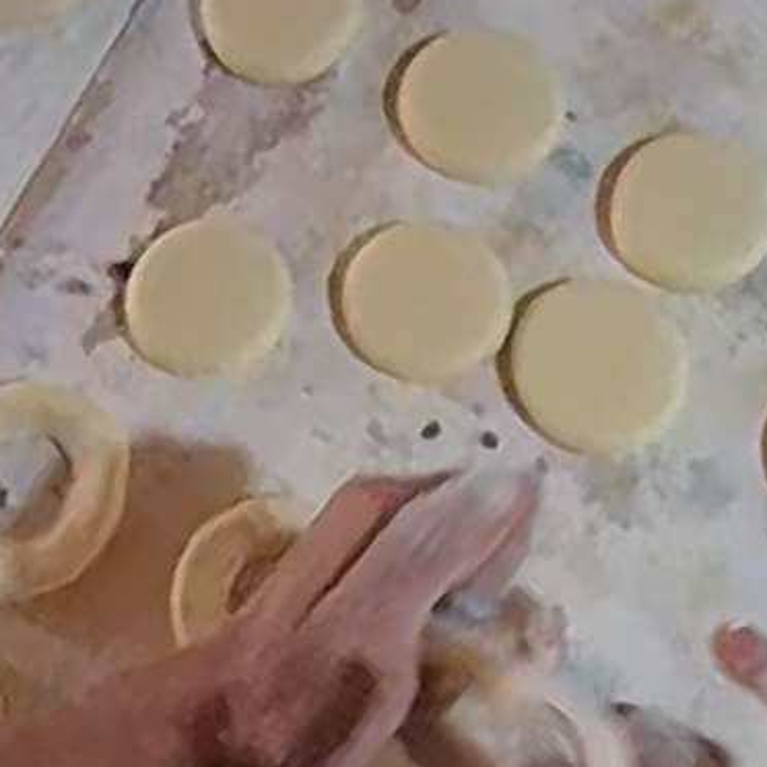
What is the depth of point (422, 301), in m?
0.494
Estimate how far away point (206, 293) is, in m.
0.492
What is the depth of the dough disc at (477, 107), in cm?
52.7
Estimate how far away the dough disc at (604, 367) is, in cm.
49.2
